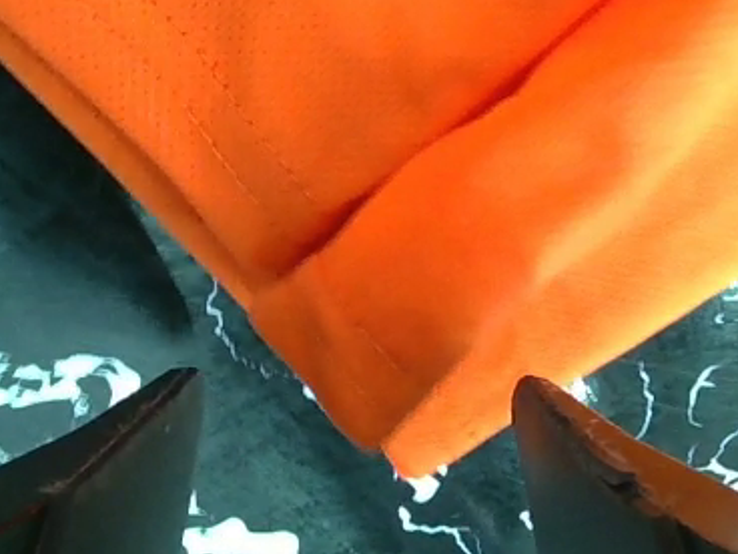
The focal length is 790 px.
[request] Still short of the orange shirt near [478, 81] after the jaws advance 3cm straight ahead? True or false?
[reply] False
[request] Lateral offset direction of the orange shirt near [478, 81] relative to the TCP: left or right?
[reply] right
